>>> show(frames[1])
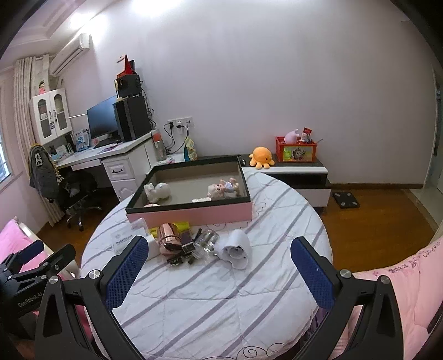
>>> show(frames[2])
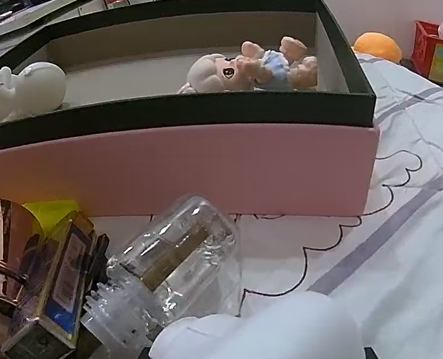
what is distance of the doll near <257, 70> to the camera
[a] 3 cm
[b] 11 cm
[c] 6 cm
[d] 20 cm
d
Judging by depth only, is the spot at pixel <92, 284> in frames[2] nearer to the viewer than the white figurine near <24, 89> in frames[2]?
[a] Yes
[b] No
a
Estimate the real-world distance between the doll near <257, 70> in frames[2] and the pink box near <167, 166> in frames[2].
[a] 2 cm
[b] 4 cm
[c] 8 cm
c
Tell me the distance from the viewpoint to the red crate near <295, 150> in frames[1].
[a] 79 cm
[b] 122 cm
b
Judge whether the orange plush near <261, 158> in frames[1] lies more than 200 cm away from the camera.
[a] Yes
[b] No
b
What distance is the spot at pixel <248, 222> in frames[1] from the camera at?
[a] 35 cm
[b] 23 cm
a
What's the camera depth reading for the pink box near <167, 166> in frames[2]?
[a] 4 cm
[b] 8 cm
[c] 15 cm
c
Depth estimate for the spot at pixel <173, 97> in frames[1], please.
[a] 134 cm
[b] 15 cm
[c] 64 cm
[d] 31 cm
a
